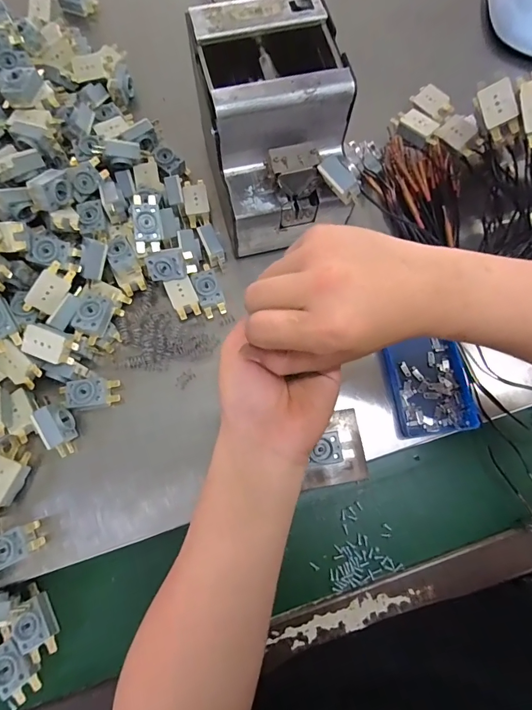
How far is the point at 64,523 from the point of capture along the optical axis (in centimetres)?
36.1

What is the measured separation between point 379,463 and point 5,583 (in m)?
0.360

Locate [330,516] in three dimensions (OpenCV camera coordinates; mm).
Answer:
(63, 158, 388)

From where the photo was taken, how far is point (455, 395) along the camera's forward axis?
1.290 ft

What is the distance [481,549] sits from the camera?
38.2cm

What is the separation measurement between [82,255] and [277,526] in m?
0.305

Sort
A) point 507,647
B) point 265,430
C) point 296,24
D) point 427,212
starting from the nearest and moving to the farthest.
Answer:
point 265,430, point 507,647, point 296,24, point 427,212

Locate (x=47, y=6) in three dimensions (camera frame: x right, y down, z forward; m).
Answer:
(-0.291, -0.465, 0.508)

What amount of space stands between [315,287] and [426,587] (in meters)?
0.329

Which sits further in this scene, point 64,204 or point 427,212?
point 427,212

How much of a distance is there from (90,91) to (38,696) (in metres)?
0.624

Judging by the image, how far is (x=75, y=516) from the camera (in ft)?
1.185

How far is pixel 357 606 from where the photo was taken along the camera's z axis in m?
0.365

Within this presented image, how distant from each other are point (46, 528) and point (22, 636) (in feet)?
0.283

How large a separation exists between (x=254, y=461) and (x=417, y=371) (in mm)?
227

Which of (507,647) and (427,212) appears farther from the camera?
(427,212)

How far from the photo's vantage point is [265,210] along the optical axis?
0.364 meters

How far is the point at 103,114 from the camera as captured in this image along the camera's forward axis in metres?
0.463

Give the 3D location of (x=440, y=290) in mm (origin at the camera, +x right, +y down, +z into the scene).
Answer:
(103, -38, 230)

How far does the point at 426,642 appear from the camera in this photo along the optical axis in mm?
316

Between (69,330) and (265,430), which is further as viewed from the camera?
(69,330)

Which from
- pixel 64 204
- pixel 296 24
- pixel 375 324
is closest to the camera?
pixel 375 324

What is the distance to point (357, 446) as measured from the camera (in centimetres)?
35.8
